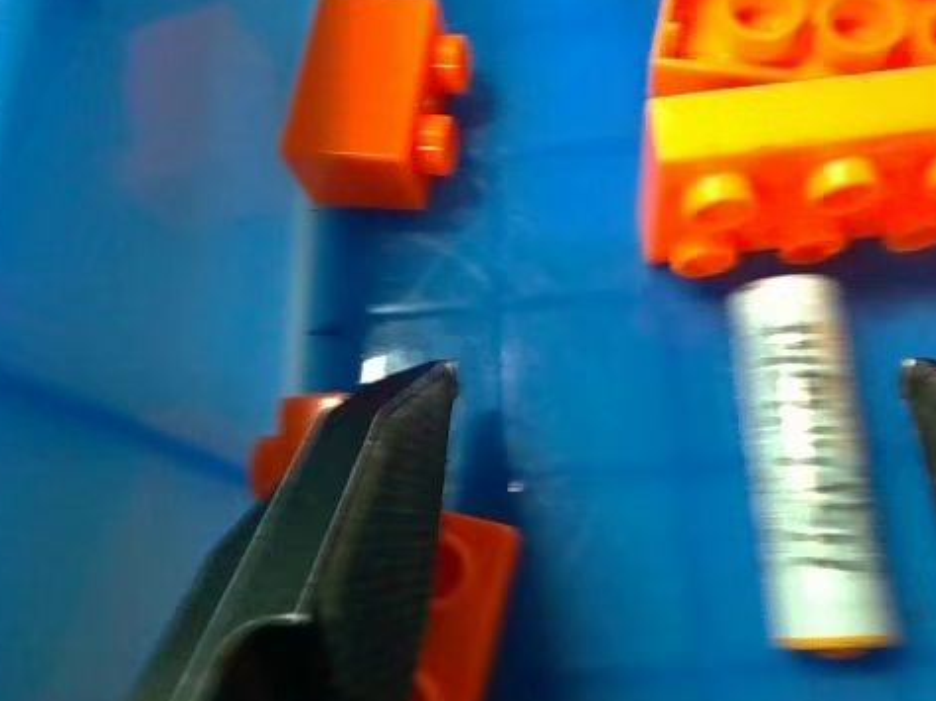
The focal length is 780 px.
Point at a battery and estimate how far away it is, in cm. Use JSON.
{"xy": [808, 465], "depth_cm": 10.0}
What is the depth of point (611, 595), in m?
0.103
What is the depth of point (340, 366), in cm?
11.6
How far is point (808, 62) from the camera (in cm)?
12.0
